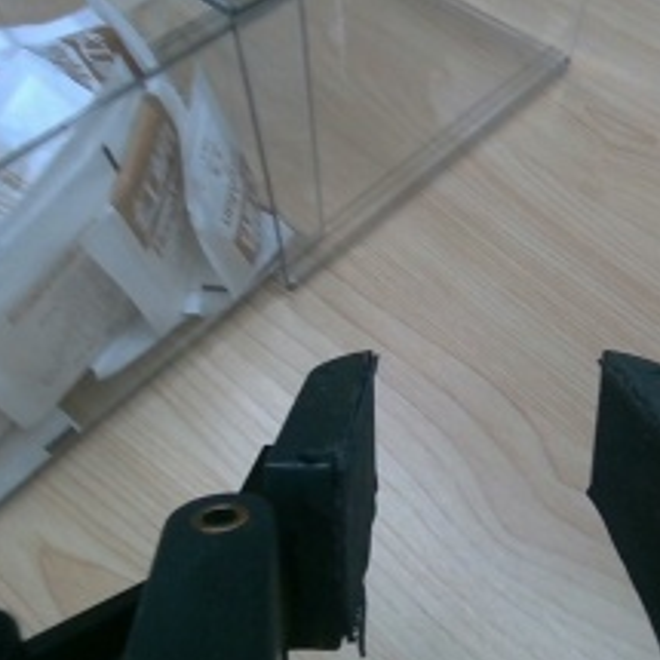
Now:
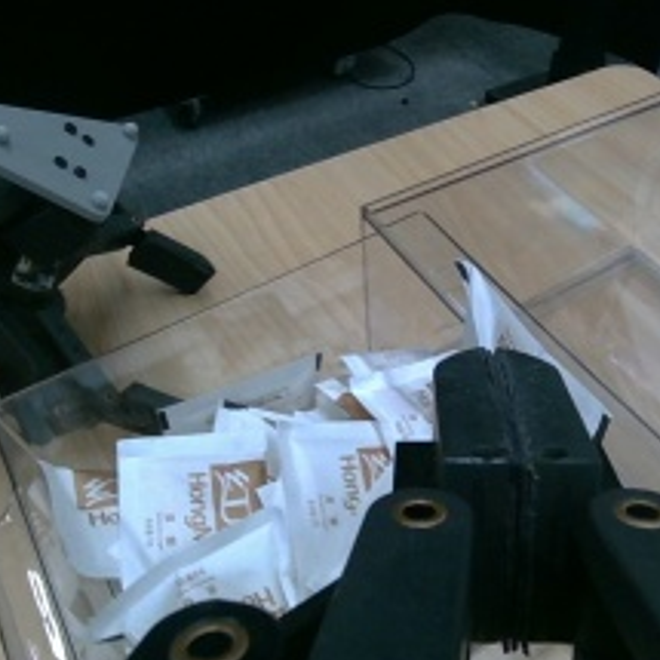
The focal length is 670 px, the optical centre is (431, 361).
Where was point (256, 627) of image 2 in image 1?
on the gripper
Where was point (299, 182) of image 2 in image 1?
out of view
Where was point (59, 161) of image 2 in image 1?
moved
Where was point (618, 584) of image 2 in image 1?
on the gripper
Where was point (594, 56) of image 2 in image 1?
out of view
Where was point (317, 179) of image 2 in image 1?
out of view
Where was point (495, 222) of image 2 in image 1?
out of view
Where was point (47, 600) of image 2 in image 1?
out of view
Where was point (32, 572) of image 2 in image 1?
out of view
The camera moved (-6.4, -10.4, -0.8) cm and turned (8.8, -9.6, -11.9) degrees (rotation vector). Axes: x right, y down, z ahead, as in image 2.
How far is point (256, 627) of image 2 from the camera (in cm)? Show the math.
Same point in image 1: it moves with the camera, so can't triangulate
Estimated depth ≈ 5.7 cm
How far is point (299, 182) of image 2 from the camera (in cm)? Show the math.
Same point in image 1: out of view, so can't triangulate
Estimated depth ≈ 43.9 cm
